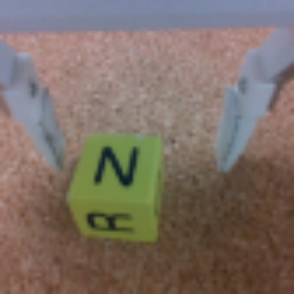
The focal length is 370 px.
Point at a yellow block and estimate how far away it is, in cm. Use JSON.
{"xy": [117, 187], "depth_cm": 14.5}
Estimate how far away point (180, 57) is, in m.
0.252
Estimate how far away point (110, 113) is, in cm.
22.1
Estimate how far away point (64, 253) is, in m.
0.165
